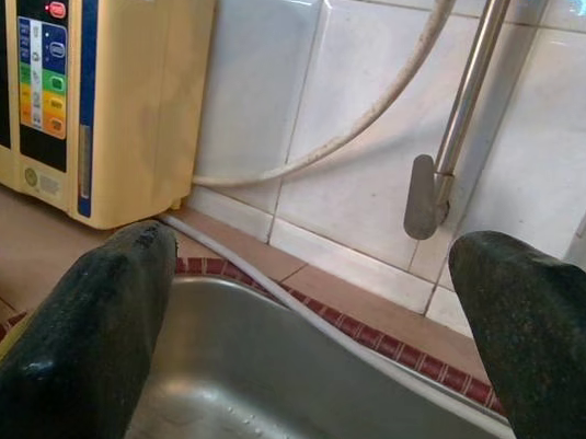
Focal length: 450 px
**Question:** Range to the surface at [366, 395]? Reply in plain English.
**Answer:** The depth is 39.2cm.

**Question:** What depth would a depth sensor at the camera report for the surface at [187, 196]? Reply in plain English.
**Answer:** Roughly 56.3cm from the viewpoint.

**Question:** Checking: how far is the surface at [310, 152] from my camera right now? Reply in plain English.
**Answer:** Close to 45.6cm.

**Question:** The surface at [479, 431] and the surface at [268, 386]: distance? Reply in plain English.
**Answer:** That's roughly 19.9cm.

